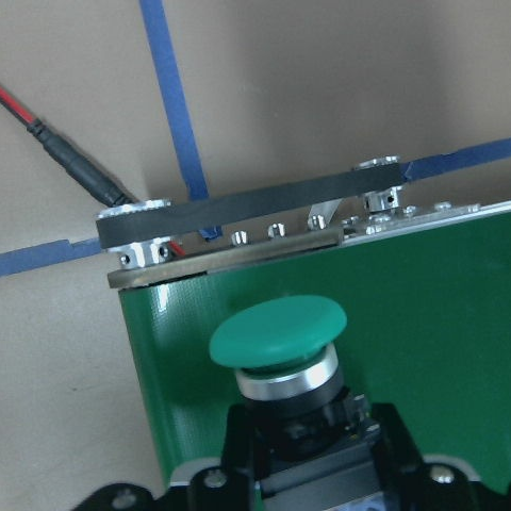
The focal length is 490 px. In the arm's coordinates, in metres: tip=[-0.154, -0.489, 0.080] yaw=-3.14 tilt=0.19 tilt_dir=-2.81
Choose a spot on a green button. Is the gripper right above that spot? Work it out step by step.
Green button: at (281, 330)
Going straight down, the gripper lands at: (268, 363)
Offset right in the picture ≈ -0.012 m (measured in the arm's xy plane; from this camera angle, the point appears right of the landing spot)
Offset up in the picture ≈ 0.038 m
Picture right, in the arm's axes = (cos(yaw), sin(yaw)) = (cos(-3.14), sin(-3.14)) = (-1.000, -0.002)
Picture up, in the arm's axes = (-sin(yaw), cos(yaw)) = (0.002, -1.000)
Move = offset right * picture right + offset up * picture up = -0.012 * (-1.000, -0.002) + 0.038 * (0.002, -1.000) = (0.012, -0.038) m
New position = tip + move = (-0.154, -0.489) + (0.012, -0.038) = (-0.142, -0.527) m
Distance to move = sqrt(0.012^2 + (-0.038)^2) = 0.040 m
Lined up (within 0.02 m)? 0.040 >= 0.02, so no
